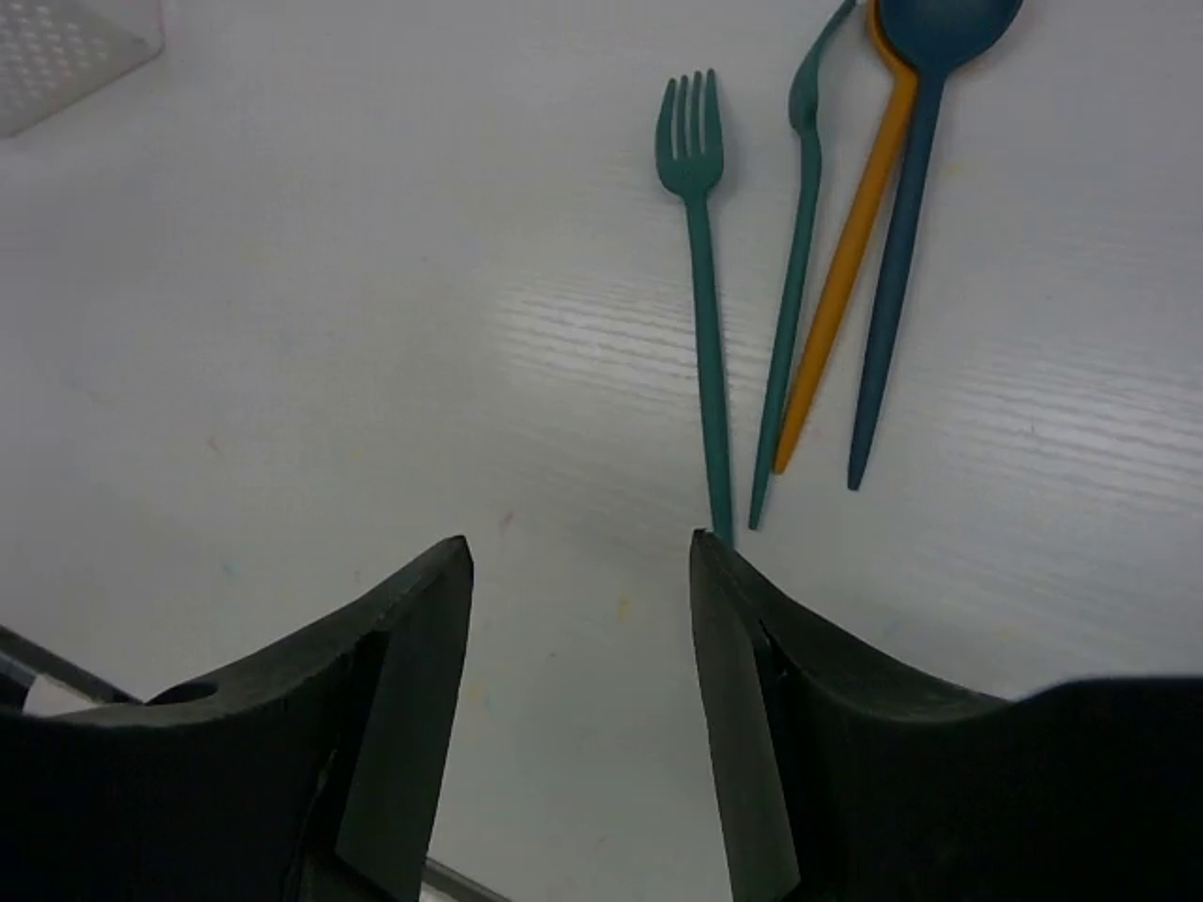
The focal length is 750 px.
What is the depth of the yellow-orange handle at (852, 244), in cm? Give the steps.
Real span ≈ 13.2 cm
Edge pixels: (776, 470), (911, 71)
Span in the image = √((911 - 776)² + (470 - 71)²) = 421 px
Depth = focal length · real span / span in the image = 750 · 13.2 / 421 = 23.5 cm
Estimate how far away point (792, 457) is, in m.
0.245
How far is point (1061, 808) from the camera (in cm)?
3.3
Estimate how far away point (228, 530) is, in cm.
32.8
